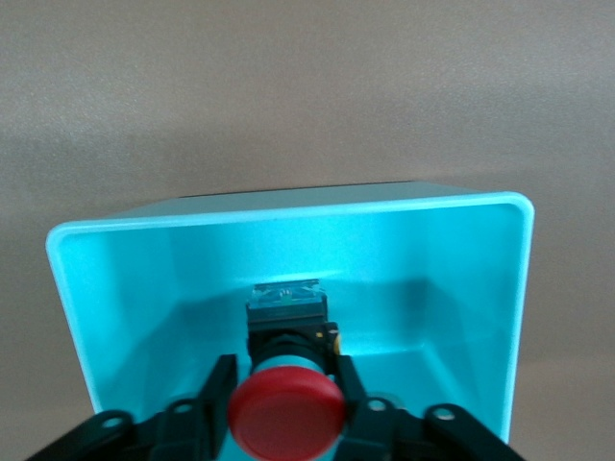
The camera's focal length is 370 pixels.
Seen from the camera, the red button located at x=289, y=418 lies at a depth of 11.8 centimeters.
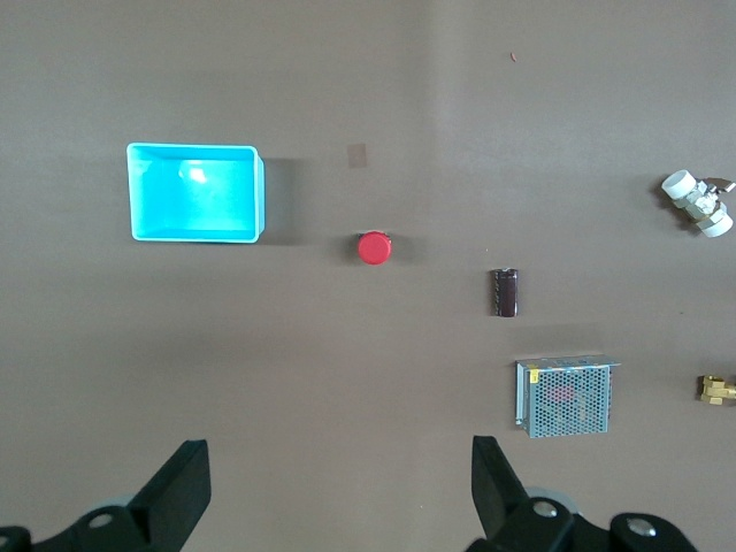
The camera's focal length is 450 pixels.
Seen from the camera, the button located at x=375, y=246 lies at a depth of 52.3 centimeters.
